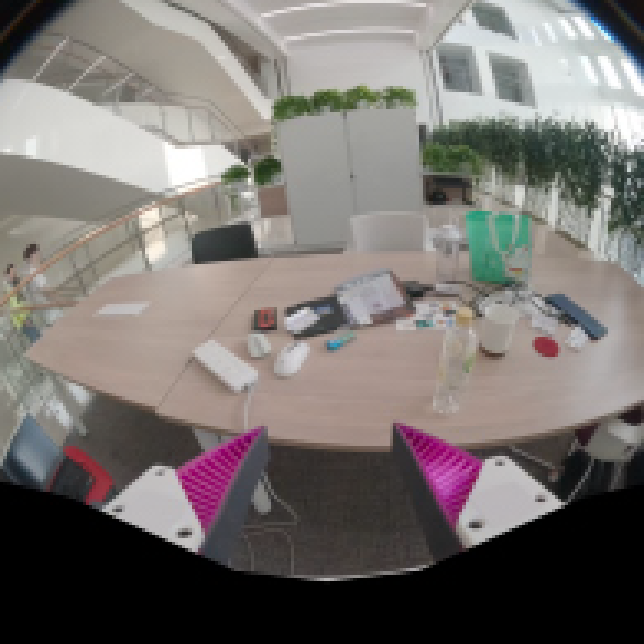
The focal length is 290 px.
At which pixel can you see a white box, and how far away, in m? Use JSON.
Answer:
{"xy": [226, 364], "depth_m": 0.708}

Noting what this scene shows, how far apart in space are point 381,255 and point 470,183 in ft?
8.345

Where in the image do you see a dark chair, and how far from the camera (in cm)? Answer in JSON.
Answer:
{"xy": [222, 242], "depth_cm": 183.6}

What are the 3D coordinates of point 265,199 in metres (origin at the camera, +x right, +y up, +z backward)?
(-0.699, 1.507, -3.308)

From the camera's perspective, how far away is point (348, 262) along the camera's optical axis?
4.139 ft

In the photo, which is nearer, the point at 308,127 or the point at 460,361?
the point at 460,361

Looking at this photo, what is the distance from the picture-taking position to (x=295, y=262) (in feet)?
4.424

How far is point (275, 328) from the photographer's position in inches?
34.62

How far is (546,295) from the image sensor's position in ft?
2.706

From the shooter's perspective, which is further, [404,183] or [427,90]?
[427,90]

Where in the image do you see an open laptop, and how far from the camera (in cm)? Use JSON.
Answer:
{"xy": [371, 295], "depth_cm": 92.0}

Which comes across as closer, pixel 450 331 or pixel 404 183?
pixel 450 331

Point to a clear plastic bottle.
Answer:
(454, 355)

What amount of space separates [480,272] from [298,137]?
109.43 inches

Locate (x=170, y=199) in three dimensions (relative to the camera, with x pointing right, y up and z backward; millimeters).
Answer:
(-2254, 1795, -3563)

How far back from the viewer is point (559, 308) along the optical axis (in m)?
0.731

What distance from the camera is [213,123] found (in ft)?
15.303

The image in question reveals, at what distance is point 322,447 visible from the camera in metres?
0.526

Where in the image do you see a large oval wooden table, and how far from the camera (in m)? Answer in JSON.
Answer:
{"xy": [156, 341], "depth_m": 0.901}

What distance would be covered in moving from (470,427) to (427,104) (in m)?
8.363

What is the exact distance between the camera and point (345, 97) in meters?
2.554

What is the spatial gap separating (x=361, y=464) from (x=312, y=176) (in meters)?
2.955
